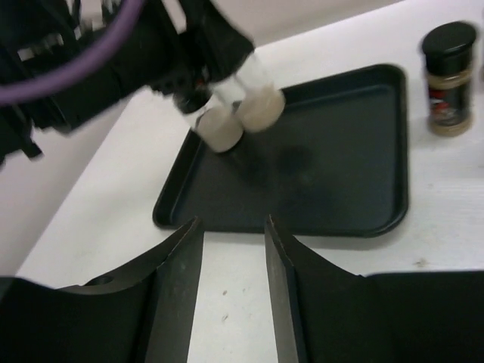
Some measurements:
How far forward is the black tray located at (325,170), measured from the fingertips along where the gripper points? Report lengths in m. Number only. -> 0.162
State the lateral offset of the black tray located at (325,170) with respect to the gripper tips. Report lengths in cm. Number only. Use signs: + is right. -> 10.5
